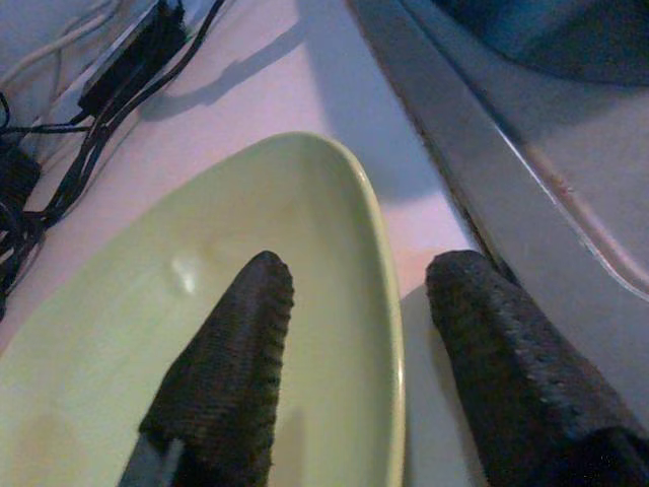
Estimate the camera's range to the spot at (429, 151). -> 13.5 cm, roughly.
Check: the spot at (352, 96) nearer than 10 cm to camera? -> no
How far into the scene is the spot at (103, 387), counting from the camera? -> I'd estimate 20.2 cm.
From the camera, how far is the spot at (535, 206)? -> I'd say 10.4 cm.
